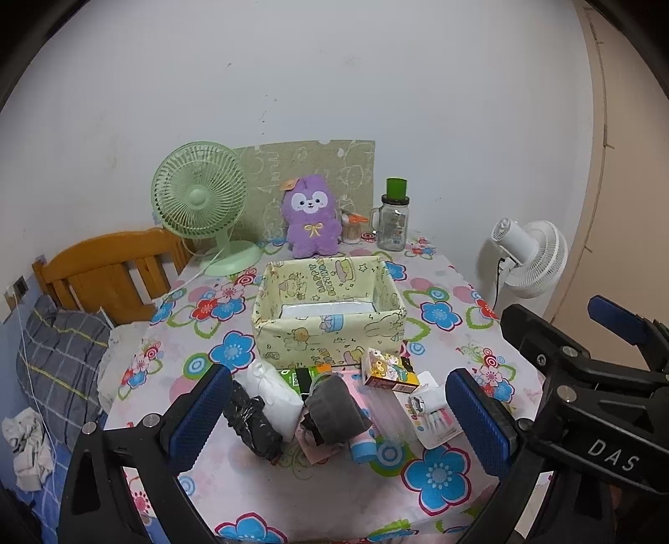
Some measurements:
Input: Distance from camera: which is greater, the purple plush toy near (312, 222) or the grey rolled cloth near (335, 408)?
Output: The purple plush toy
Input: Distance from camera: which is greater, the green lid near (397, 189) or the green desk fan near (201, 201)?
Output: The green lid
Input: distance from camera to point (384, 236)?
Output: Approximately 65.4 centimeters
Input: hey which is further back, the white fan near (531, 260) or the small cartoon carton near (389, 370)
Output: The white fan
